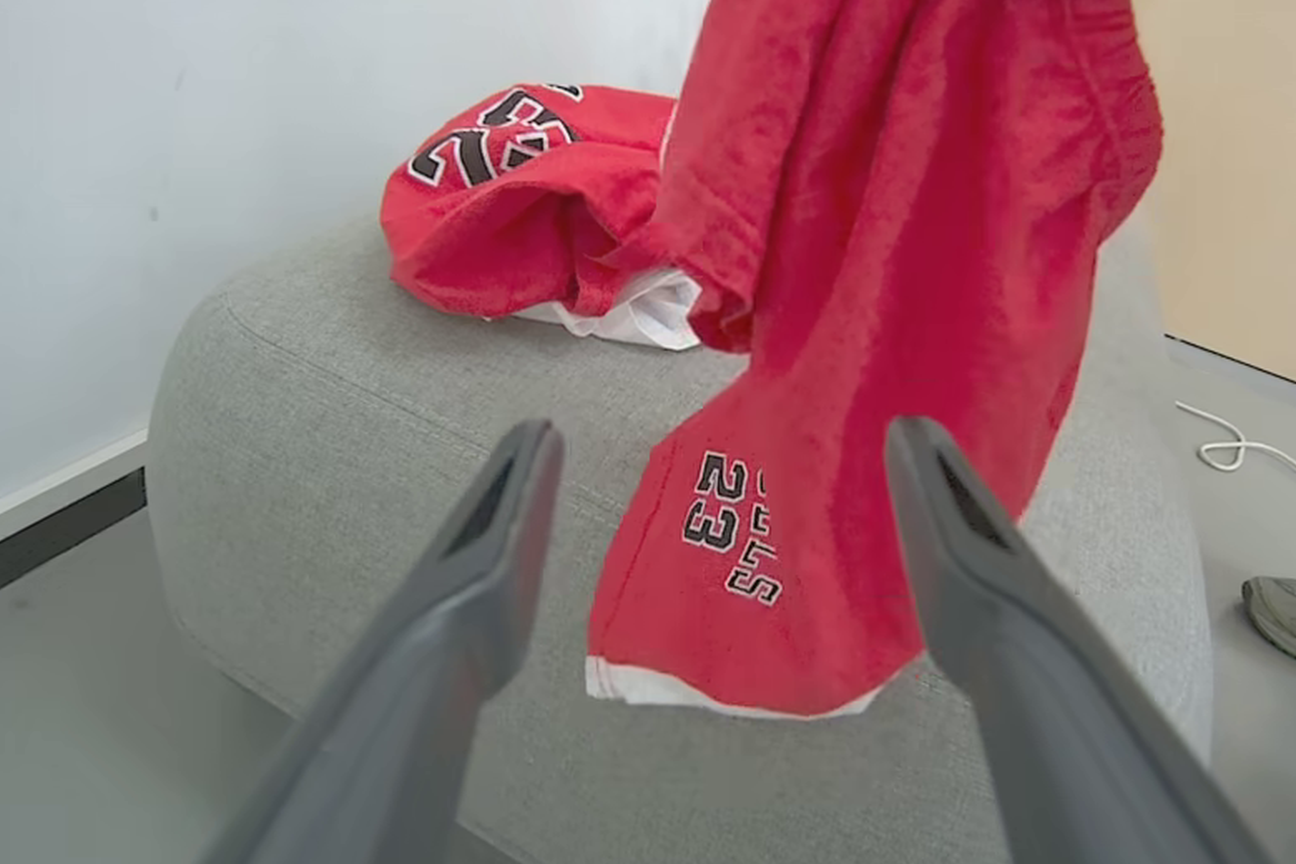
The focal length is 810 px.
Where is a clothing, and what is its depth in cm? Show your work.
Position in the image: (913, 145)
Opposite edges: (664, 179), (1095, 251)
Apparent span = √((1095 - 664)² + (251 - 179)²) = 437 px
Actual span ≈ 11.3 cm
Depth = focal length · actual span / apparent span = 810 · 11.3 / 437 = 20.9 cm
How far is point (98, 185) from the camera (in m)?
0.547
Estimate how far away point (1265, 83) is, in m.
1.297
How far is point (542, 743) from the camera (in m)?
0.365
